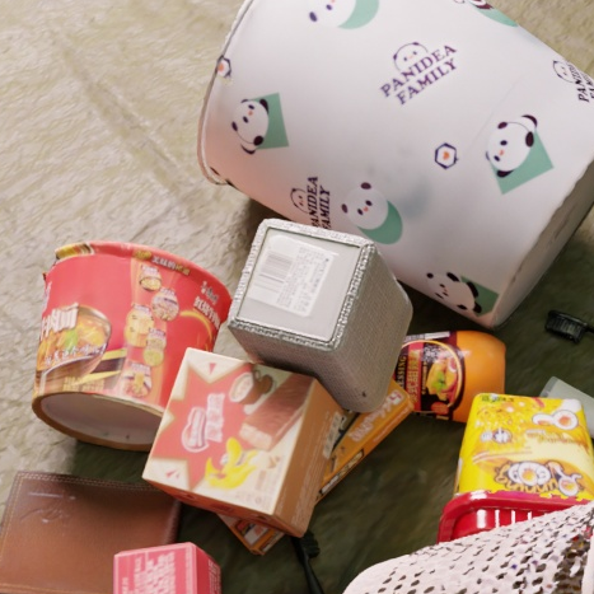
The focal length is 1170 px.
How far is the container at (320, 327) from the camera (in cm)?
75.9
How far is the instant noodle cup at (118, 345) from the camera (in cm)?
82.1
